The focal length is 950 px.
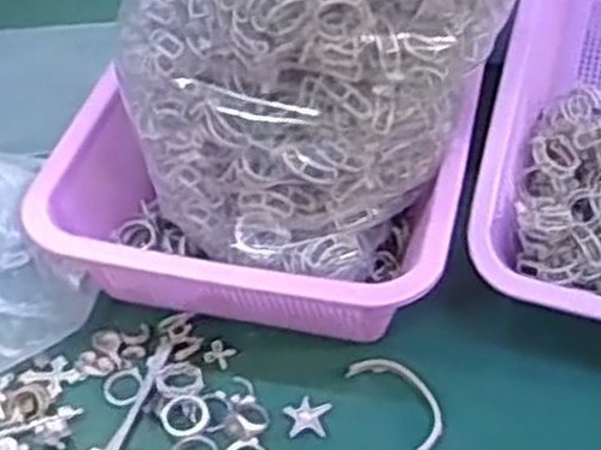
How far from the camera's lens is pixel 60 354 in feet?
1.769

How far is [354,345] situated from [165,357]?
0.105 metres

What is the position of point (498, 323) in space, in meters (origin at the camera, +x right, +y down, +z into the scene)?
(0.113, 0.056, 0.537)

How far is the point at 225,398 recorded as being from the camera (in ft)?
1.687

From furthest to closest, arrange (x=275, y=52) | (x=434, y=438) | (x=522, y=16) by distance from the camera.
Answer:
(x=522, y=16) > (x=434, y=438) > (x=275, y=52)

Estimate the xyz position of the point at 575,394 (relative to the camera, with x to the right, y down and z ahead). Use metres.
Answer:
(0.147, 0.091, 0.501)

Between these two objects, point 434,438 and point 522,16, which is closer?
point 434,438

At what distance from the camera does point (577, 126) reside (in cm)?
55.7

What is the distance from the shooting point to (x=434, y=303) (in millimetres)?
553

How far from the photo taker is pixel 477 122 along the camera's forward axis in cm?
53.1

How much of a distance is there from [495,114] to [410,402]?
0.556 ft

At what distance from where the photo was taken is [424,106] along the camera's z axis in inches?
18.58

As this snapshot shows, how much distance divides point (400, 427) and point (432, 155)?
14.8 centimetres

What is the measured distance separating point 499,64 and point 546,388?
182mm

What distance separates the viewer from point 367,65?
444 mm

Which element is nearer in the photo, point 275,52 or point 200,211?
point 275,52

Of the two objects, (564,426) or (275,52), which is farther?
(564,426)

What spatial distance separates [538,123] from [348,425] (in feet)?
0.728

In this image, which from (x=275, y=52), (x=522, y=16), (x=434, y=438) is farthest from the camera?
(x=522, y=16)

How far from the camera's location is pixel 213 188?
509 millimetres

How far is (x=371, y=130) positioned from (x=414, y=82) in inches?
1.37

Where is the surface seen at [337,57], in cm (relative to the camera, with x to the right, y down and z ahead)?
(1.7, -7.5, 42.6)

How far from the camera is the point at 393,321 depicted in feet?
1.796
